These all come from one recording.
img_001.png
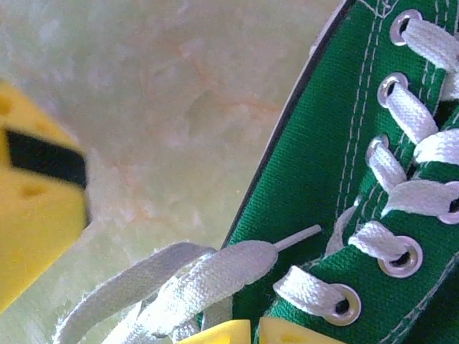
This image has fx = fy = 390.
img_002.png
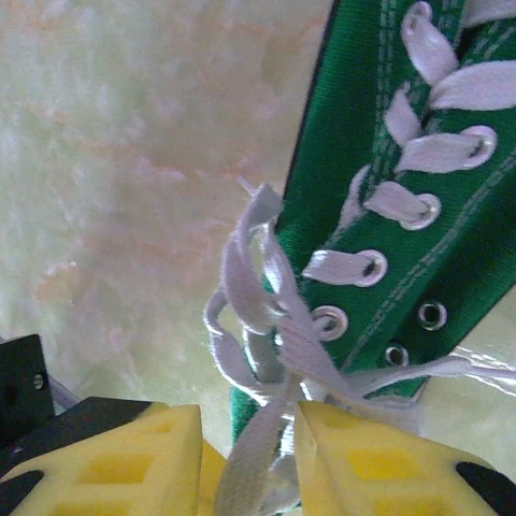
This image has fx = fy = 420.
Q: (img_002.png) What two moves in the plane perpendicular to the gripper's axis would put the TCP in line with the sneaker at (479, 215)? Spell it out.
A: Five centimetres right, four centimetres up
